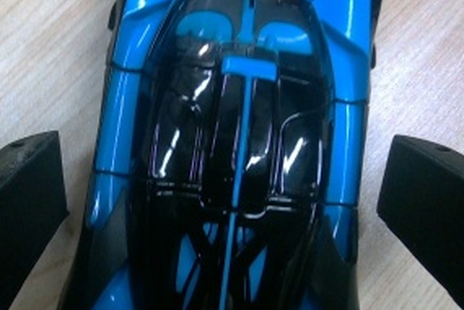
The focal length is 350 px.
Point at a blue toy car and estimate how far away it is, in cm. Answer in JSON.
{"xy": [215, 252], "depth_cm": 7.0}
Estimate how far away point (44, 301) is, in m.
0.099
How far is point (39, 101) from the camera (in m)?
0.107
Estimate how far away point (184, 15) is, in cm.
7.8
